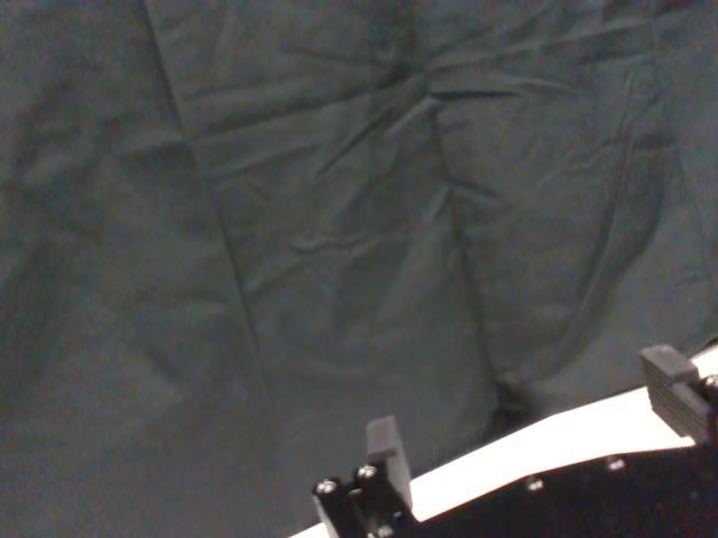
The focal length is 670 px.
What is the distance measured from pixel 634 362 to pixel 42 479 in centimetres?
41.1

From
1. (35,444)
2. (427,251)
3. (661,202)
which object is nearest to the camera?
(35,444)

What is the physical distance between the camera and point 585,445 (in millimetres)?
459

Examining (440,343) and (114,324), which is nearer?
(114,324)

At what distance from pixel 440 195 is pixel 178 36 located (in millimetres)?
198

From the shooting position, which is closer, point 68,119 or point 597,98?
point 68,119

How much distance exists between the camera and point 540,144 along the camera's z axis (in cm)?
47.5

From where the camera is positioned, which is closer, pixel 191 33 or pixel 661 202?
pixel 191 33

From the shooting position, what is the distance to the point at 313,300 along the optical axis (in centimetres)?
42.5

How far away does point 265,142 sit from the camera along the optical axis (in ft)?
1.284

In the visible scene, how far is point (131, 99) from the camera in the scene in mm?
357

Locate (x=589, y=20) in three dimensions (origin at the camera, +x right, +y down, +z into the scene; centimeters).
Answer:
(15.3, -18.0, 46.9)

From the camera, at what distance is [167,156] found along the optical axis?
36.9 centimetres

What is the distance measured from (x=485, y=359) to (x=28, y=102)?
0.342m

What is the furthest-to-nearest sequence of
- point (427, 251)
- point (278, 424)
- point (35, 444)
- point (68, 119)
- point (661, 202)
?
1. point (661, 202)
2. point (427, 251)
3. point (278, 424)
4. point (35, 444)
5. point (68, 119)

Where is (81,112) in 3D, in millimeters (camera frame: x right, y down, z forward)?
(-147, -87, 349)

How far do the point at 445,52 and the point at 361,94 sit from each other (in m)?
0.071

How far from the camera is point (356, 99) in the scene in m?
0.418

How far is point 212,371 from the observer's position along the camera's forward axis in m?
0.406

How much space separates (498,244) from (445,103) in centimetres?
10.8

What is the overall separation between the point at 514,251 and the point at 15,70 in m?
0.331

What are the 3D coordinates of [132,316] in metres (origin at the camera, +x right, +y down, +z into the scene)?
(-0.132, 0.020, 0.382)

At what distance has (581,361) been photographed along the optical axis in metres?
0.513
